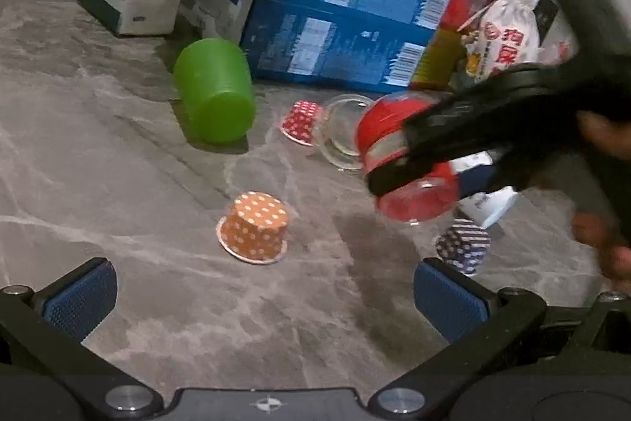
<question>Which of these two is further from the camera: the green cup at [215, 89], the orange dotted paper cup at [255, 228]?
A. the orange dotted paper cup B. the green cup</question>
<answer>B.</answer>
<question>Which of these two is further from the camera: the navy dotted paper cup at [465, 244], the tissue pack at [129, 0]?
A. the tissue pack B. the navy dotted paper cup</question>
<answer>A.</answer>
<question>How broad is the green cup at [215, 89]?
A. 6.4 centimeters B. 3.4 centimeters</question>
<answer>A.</answer>
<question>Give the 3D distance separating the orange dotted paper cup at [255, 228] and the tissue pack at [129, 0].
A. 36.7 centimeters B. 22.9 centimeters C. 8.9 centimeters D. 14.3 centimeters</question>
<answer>A.</answer>
